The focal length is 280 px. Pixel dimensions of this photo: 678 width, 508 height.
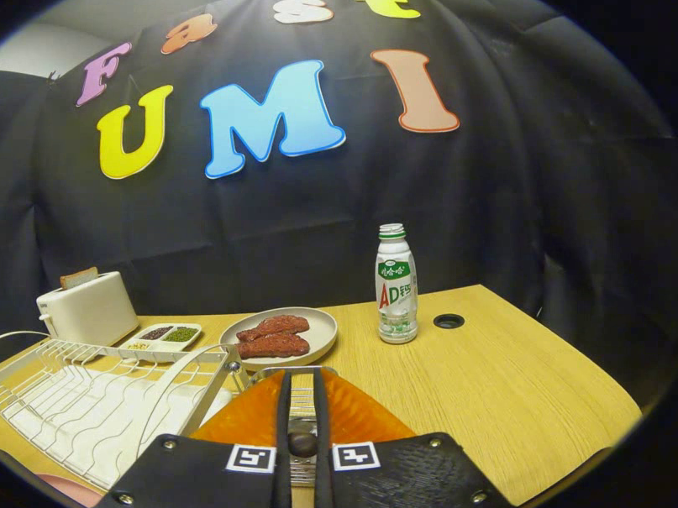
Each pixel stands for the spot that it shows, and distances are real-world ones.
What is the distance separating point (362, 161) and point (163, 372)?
57.5 centimetres

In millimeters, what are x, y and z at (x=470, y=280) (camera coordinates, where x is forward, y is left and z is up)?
(597, -311, -68)

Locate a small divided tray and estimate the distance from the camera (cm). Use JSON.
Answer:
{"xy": [165, 338], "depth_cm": 41.6}

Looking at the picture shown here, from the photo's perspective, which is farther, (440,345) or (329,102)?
(329,102)

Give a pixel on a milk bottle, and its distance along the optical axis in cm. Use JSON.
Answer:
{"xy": [395, 287], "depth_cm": 35.2}

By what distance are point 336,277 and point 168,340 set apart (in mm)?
373

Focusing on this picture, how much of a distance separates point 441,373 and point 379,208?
1.278ft

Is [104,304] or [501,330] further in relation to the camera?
[104,304]

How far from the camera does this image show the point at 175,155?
0.550 m

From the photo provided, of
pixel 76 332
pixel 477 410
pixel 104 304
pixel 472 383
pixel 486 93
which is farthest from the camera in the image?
pixel 486 93

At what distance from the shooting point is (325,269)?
58.6 centimetres

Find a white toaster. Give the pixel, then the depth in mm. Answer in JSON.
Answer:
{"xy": [88, 310], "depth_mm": 348}

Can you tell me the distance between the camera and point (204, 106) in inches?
20.84

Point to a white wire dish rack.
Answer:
(93, 401)

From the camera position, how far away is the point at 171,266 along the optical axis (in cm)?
58.8

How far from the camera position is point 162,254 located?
0.583m

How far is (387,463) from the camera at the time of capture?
5.6 centimetres

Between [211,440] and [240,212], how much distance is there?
0.561 metres

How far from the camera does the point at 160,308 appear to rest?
605 mm

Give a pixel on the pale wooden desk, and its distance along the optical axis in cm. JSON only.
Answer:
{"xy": [514, 388], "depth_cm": 22.0}

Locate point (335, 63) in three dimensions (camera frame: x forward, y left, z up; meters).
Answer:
(0.504, -0.013, 0.521)

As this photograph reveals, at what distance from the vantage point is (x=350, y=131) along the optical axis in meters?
0.532

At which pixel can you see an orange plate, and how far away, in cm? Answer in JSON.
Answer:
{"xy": [325, 347], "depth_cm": 35.3}
